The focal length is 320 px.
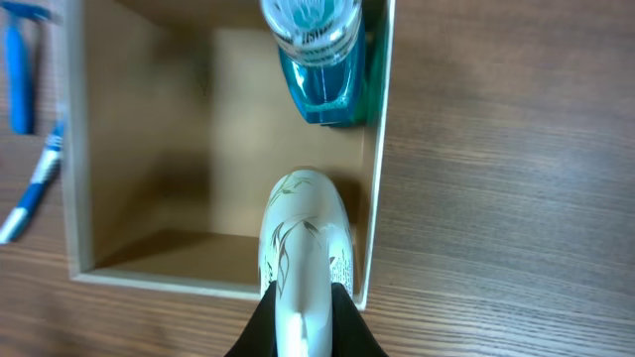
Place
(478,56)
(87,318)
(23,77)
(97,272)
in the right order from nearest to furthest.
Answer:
1. (97,272)
2. (478,56)
3. (23,77)
4. (87,318)

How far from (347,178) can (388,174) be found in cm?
3.5

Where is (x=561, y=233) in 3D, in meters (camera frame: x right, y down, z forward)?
(0.211, 0.048, 0.273)

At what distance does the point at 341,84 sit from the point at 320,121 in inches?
0.79

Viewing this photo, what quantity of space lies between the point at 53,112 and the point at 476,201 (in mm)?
390

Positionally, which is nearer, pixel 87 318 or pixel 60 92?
pixel 60 92

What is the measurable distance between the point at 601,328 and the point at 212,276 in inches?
13.20

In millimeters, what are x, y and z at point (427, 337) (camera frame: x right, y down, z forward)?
(105, 149, 297)

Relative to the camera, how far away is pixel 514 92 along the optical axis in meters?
0.259

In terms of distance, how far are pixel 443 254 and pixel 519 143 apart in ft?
0.371

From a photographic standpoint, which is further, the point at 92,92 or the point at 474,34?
the point at 474,34

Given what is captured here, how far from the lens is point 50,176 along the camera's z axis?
0.978 ft

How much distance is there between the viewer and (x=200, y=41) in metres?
0.273

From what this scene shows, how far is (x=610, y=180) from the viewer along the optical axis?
263mm

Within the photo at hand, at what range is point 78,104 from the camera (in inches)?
7.87

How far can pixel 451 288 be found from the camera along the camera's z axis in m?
0.288

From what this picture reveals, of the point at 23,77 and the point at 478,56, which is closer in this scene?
the point at 478,56

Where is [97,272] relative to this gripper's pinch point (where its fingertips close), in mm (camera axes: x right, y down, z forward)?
(-141, 27, 112)

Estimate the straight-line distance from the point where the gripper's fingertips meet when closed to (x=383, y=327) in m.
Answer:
0.239

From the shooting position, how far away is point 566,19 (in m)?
0.249

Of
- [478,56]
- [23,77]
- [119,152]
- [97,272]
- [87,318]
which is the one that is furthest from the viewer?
[87,318]

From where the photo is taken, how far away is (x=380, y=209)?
283mm

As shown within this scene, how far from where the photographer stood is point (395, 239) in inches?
11.24

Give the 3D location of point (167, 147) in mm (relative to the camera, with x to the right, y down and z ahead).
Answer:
(-133, -27, 290)

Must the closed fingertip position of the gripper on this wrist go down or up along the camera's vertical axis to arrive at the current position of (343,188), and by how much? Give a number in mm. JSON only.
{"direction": "up", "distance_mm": 25}

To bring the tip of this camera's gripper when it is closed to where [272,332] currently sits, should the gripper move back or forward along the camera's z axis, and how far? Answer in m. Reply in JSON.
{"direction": "back", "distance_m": 0.033}

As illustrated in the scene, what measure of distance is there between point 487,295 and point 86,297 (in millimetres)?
386
